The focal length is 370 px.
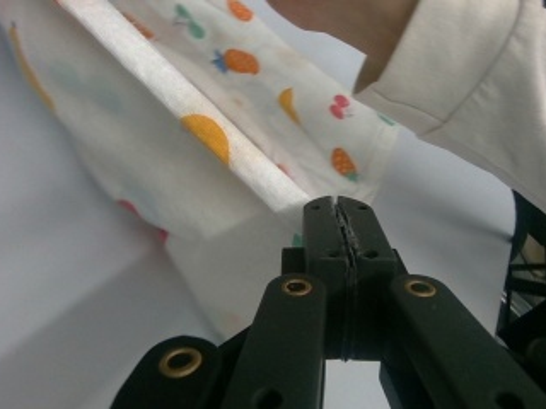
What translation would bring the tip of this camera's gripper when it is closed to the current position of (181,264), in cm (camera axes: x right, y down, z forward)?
(-5.8, 1.9, 5.4)

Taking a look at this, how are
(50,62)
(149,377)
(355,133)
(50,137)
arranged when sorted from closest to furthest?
(149,377) → (50,62) → (50,137) → (355,133)

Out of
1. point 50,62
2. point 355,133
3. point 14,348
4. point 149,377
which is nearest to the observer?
point 149,377

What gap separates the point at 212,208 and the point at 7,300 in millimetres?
81

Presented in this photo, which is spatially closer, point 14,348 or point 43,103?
point 14,348

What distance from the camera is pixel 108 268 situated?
0.526 ft

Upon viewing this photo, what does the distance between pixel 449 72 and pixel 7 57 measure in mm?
215

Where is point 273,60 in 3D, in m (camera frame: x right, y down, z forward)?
(0.001, -0.117, 0.301)

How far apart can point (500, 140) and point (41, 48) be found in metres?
0.21

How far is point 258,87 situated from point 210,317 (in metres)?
0.17

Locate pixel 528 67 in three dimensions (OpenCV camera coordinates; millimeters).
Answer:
(116, -62, 158)

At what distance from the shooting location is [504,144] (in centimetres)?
17.8

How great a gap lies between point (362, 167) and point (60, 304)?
0.673ft

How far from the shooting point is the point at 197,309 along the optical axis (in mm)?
168

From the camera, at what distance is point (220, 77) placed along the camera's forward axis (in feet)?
0.84

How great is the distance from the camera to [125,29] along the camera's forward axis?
125 millimetres

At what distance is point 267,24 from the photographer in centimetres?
32.7

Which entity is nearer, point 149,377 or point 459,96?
point 149,377

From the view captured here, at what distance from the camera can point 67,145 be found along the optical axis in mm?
182

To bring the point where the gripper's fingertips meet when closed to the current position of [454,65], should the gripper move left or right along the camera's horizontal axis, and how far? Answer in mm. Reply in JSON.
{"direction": "right", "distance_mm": 67}

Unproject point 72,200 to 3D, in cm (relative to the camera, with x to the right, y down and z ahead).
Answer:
(-8.8, -0.2, 17.1)

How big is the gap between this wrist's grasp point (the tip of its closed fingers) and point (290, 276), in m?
0.04

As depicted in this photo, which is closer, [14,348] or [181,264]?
[14,348]

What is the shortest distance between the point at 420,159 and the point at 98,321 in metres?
0.27

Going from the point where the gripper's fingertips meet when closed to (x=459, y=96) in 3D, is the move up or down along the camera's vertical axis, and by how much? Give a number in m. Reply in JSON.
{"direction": "up", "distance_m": 0.060}

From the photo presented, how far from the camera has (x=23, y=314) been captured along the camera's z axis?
5.56 inches

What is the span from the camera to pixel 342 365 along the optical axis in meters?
0.19
